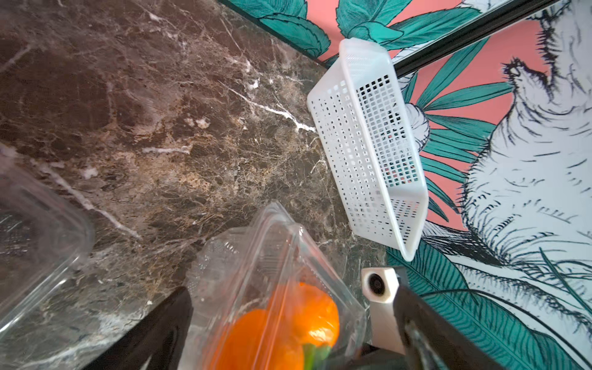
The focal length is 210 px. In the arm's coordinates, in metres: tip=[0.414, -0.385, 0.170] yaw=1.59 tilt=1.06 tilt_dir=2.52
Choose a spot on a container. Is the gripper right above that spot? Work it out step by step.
Container: at (46, 232)
Where the gripper would land: (175, 273)
Error right in the picture ≈ -0.087 m
Error up in the picture ≈ 0.031 m
Picture right, in the arm's axes = (cos(yaw), sin(yaw)) = (cos(1.59), sin(1.59)) = (-0.019, 1.000)
Picture up, in the arm's axes = (-sin(yaw), cos(yaw)) = (-1.000, -0.019)
Move = error right · picture right + error up · picture up = -0.087 · (-0.019, 1.000) + 0.031 · (-1.000, -0.019) = (-0.029, -0.088) m
Target = tip + move = (0.414, -0.385) + (-0.029, -0.088) = (0.385, -0.473) m
Length of the move = √((-0.029)² + (-0.088)²) = 0.093 m
Lined up (within 0.02 m)? 0.093 ≥ 0.02, so no
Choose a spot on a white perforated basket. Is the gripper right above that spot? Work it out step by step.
White perforated basket: at (356, 104)
Where the gripper would land: (175, 273)
Error right in the picture ≈ 0.168 m
Error up in the picture ≈ 0.200 m
Picture right, in the arm's axes = (cos(yaw), sin(yaw)) = (cos(1.59), sin(1.59)) = (-0.019, 1.000)
Picture up, in the arm's axes = (-sin(yaw), cos(yaw)) = (-1.000, -0.019)
Move = error right · picture right + error up · picture up = 0.168 · (-0.019, 1.000) + 0.200 · (-1.000, -0.019) = (-0.203, 0.164) m
Target = tip + move = (0.414, -0.385) + (-0.203, 0.164) = (0.211, -0.221) m
Length of the move = √((-0.203)² + 0.164²) = 0.261 m
Lined up (within 0.02 m)? 0.261 ≥ 0.02, so no
